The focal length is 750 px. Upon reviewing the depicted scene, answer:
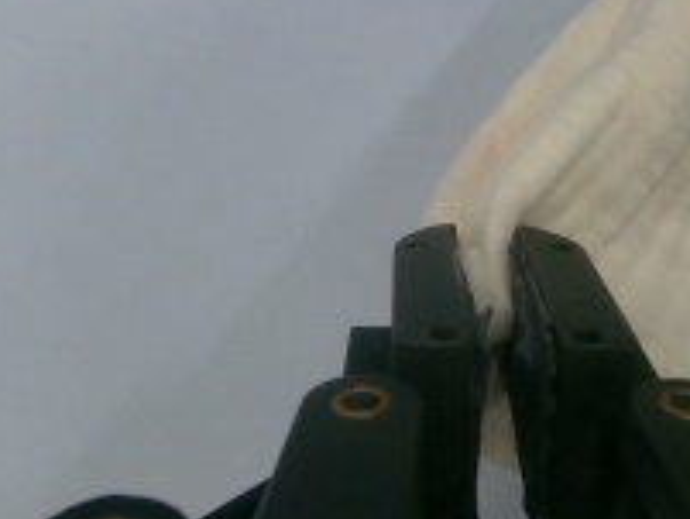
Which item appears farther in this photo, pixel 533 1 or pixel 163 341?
pixel 533 1

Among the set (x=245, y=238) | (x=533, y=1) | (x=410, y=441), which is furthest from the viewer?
(x=533, y=1)

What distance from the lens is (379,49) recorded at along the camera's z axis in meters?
0.196

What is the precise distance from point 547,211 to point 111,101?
115 mm

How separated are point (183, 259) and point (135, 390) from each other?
0.032 m

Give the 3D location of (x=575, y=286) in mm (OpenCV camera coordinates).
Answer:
(29, 3, 93)

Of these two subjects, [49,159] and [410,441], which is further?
[49,159]

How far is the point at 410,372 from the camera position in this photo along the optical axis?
0.083 m

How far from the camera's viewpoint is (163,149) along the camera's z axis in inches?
7.46

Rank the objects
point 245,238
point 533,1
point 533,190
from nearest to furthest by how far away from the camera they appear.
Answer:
point 533,190
point 245,238
point 533,1

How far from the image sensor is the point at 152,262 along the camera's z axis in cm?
17.8

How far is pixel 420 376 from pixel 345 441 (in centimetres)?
1.6

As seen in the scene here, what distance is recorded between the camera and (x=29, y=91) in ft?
0.654

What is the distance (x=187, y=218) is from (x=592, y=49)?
99 mm

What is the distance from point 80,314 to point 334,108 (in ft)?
0.253

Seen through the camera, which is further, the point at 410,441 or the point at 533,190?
the point at 533,190

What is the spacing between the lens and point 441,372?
8.3 cm

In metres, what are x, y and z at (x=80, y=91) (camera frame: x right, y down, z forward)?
(-0.065, -0.042, 0.198)

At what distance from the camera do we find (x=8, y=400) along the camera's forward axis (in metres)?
0.168

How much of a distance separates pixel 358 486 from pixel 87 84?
163 mm

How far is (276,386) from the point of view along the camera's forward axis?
0.164 metres

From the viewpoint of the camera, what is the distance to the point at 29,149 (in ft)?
0.632

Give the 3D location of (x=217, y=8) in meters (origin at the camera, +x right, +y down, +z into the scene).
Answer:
(-0.032, -0.065, 0.205)
